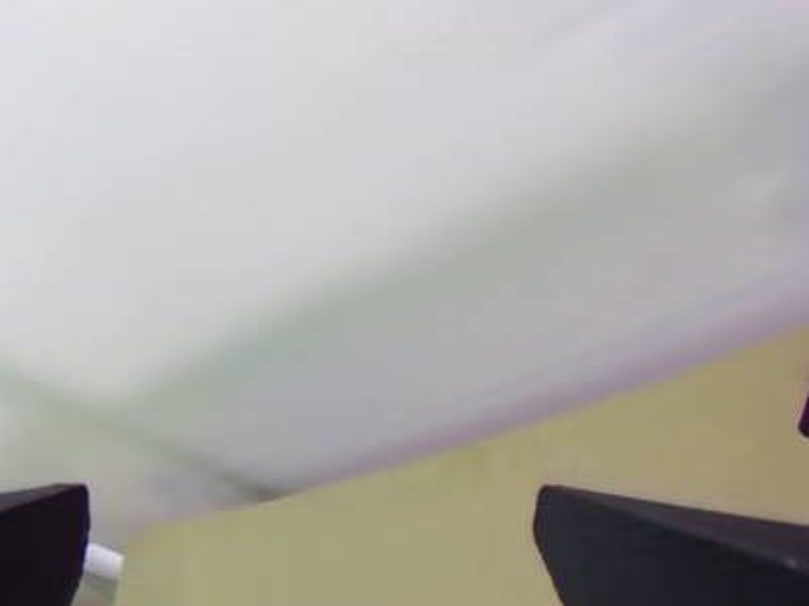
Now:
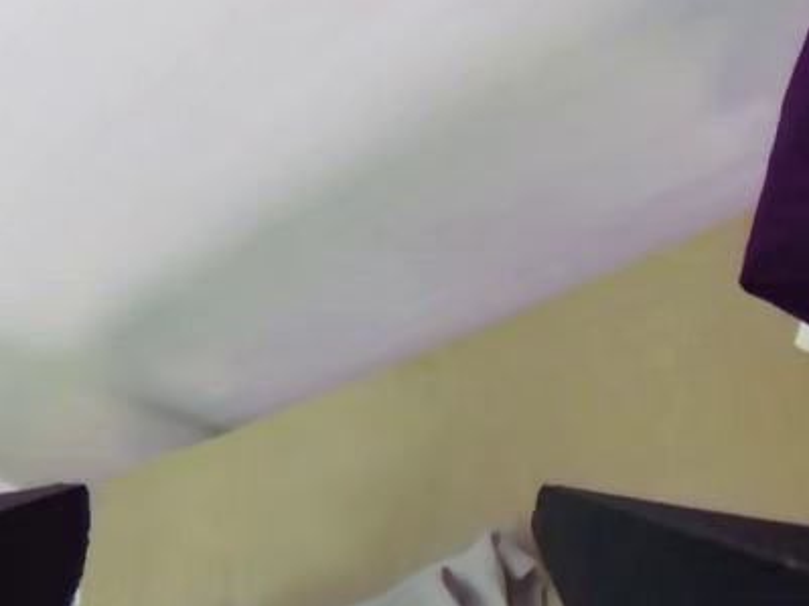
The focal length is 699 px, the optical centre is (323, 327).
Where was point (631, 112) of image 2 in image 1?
[694, 222]
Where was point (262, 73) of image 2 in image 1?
[339, 164]
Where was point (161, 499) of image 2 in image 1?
[194, 556]
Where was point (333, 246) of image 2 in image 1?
[390, 330]
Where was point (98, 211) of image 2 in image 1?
[158, 279]
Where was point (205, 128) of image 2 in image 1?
[276, 211]
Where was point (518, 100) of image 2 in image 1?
[586, 206]
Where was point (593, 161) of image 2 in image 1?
[651, 266]
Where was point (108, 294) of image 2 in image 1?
[159, 357]
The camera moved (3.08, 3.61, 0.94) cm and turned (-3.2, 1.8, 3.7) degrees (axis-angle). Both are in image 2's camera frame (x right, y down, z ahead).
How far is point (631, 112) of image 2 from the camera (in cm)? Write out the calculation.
Match in image 1: (694, 222)
Lens distortion: too large to triangulate
Depth ≈ 46.5 cm
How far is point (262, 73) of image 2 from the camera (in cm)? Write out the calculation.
Match in image 1: (339, 164)
Lens distortion: too large to triangulate
Depth ≈ 46.5 cm
